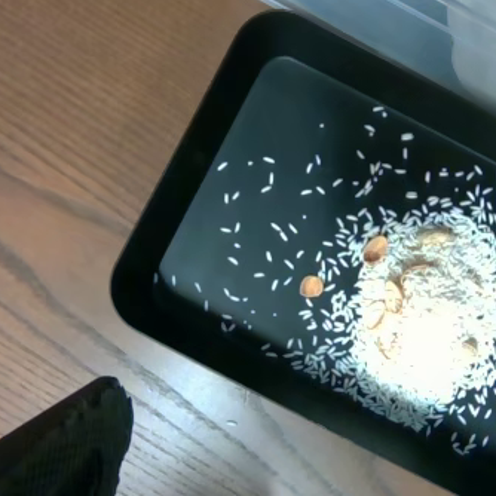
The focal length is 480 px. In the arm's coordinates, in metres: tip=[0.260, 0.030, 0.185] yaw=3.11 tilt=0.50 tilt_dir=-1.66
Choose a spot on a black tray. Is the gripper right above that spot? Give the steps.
Black tray: pixel (299, 80)
Where the gripper would land: (298, 300)
Gap right in the image ≈ 0.000 m
Gap up in the image ≈ 0.132 m
Image right, in the arm's axes = (cos(yaw), sin(yaw)) = (cos(3.11), sin(3.11)) = (-1.000, 0.032)
Image up, in the arm's axes = (-sin(yaw), cos(yaw)) = (-0.032, -1.000)
Move = gap right · image right + gap up · image up = 0.000 · (-1.000, 0.032) + 0.132 · (-0.032, -1.000) = (-0.004, -0.132) m
Goal = tip + move = (0.260, 0.030) + (-0.004, -0.132) = (0.256, -0.102) m
Distance to move = √((-0.004)² + (-0.132)²) = 0.132 m
Lined up (within 0.02 m)? 0.132 ≥ 0.02, so no
